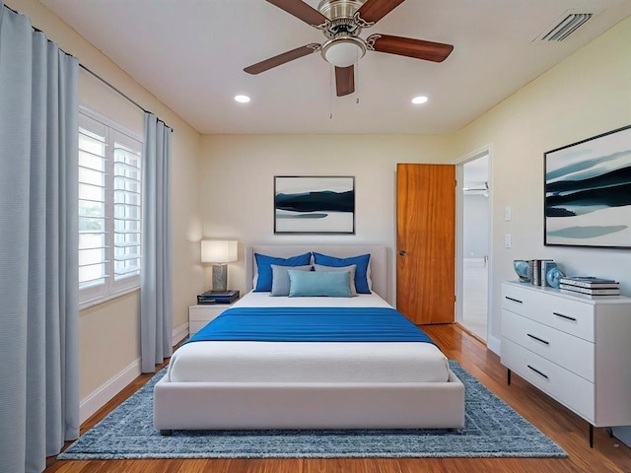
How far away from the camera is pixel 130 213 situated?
2.98 meters

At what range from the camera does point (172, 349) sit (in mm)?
3525

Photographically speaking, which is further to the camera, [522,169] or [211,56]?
[522,169]

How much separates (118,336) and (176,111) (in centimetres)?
237

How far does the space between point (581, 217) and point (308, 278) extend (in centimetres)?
235

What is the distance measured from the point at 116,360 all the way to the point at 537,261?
3393mm

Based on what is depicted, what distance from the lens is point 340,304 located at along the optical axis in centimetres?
322

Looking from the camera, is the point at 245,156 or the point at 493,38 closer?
the point at 493,38

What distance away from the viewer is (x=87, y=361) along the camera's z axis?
2379 millimetres

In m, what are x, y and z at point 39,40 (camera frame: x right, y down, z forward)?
(-1.46, -1.03, 1.83)

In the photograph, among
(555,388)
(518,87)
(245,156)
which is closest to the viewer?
(555,388)

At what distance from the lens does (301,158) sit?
4574 mm

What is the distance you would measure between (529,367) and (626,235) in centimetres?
110

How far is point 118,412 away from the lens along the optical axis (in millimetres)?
2377

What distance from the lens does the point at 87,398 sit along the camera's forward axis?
2.36 m

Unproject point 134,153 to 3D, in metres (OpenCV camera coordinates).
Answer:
(-1.56, -0.72, 2.98)

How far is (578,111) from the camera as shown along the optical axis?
8.25 ft

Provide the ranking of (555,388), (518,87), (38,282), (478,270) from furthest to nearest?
1. (478,270)
2. (518,87)
3. (555,388)
4. (38,282)

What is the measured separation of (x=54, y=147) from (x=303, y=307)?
2106 mm

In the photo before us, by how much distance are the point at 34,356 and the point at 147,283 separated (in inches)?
52.0

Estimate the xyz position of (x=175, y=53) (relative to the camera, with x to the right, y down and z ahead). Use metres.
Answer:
(-1.00, -1.32, 2.49)

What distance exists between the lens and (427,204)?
14.8ft

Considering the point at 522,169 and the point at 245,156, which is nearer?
the point at 522,169
